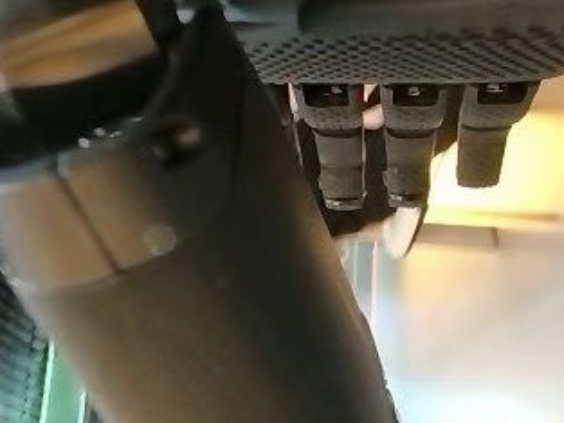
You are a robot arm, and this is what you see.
Query: How far from the camera would you say pixel (x=334, y=386) is? A rough figure will do.
Result: 3 in
Query: pixel (x=321, y=321) or pixel (x=343, y=155) nearer to camera
Result: pixel (x=321, y=321)
Query: Distance, pixel (x=231, y=402) to pixel (x=343, y=155)? A rough figure will do.
Result: 4 in
Query: What's the range from the camera to pixel (x=220, y=216)? A rough figure will do.
Result: 2 in
